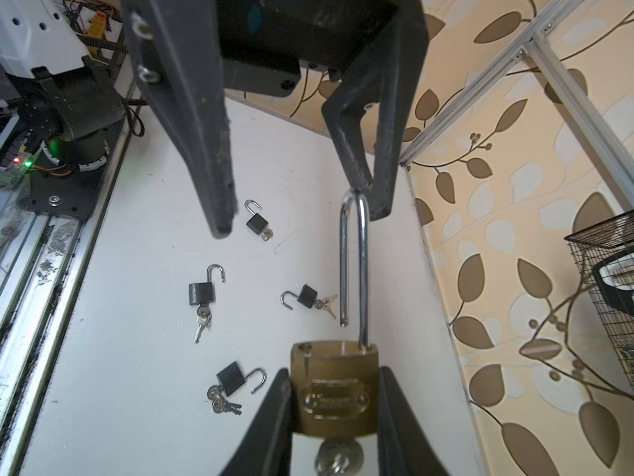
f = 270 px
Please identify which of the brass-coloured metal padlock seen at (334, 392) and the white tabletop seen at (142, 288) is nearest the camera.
The brass-coloured metal padlock
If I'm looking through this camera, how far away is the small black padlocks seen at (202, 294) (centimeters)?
41.2 centimeters
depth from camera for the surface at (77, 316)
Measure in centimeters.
35.0 centimeters
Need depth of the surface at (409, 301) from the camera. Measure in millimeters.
626 millimeters
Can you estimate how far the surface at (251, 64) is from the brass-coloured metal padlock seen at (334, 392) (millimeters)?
133 millimeters
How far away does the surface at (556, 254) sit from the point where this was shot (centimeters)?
49.2 centimeters
